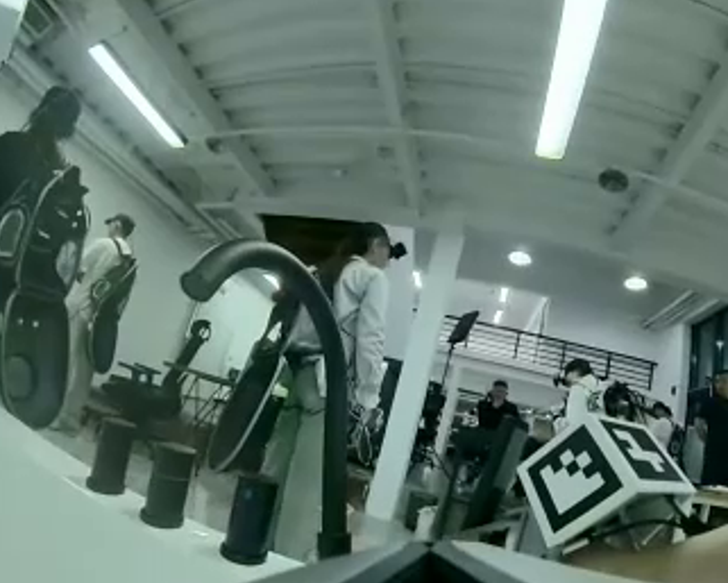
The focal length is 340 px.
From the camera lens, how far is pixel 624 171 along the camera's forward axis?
194.3 centimetres

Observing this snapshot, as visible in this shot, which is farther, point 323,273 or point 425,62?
point 425,62

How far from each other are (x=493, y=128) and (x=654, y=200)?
4.174ft

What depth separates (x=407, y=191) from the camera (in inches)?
117.19

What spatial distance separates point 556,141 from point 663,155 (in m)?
0.84

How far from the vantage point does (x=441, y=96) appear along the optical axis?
7.279 ft

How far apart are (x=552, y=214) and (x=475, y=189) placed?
28.55 inches

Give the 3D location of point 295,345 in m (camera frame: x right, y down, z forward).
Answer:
(-0.233, 0.179, 1.155)

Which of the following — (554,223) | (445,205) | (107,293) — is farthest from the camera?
(445,205)

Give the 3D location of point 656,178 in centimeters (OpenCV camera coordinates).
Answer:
(186.5, -86.3, 179.4)

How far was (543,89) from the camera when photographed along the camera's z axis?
1.86 meters

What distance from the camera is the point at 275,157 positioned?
133.85 inches

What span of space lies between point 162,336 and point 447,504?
12.846 feet

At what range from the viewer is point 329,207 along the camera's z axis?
3497 millimetres

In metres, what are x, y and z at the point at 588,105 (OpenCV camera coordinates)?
(1.312, -1.229, 1.799)

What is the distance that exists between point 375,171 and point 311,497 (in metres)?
2.79

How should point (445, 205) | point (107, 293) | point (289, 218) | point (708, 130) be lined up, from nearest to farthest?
point (708, 130)
point (107, 293)
point (445, 205)
point (289, 218)

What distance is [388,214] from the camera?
3.30m

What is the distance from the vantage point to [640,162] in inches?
75.75

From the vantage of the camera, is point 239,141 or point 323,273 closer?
point 323,273

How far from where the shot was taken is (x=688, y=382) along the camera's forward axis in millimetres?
3955

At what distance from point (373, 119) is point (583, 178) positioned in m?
1.66

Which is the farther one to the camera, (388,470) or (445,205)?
(445,205)
